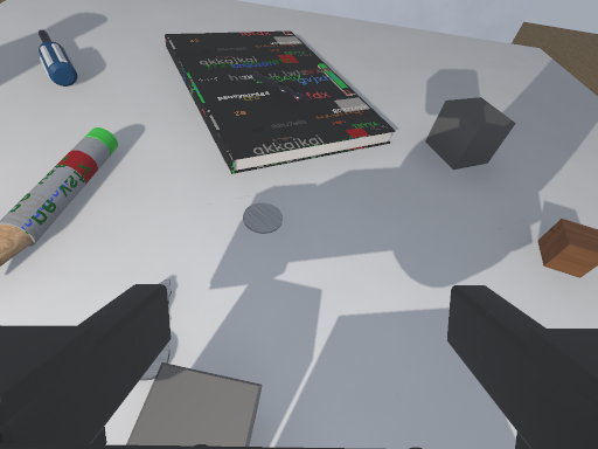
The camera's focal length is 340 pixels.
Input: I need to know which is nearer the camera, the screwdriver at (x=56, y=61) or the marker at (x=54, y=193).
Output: The marker
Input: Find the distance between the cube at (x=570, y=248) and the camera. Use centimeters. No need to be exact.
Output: About 21 cm
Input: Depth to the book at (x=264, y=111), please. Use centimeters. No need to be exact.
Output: About 28 cm
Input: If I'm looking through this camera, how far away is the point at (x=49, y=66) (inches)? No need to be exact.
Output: About 11 in
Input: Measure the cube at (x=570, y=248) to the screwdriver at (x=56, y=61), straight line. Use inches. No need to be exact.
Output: About 15 in
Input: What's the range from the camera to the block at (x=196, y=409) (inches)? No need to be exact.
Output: About 4 in
